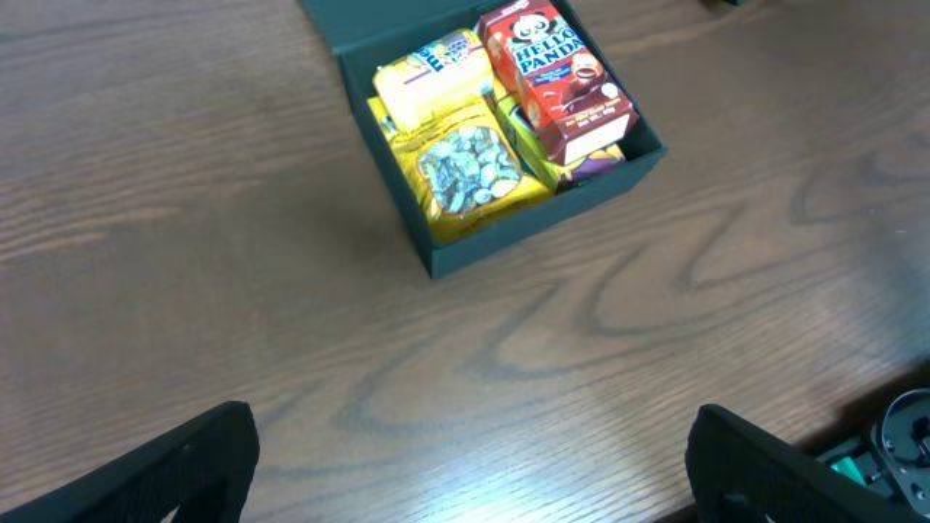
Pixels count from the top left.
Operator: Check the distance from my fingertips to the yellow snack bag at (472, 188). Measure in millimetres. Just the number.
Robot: 310
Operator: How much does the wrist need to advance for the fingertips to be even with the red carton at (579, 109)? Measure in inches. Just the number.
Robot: 11.4
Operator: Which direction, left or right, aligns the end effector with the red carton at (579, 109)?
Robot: right
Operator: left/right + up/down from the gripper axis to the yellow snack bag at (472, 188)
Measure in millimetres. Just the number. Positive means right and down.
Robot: [3, 44]
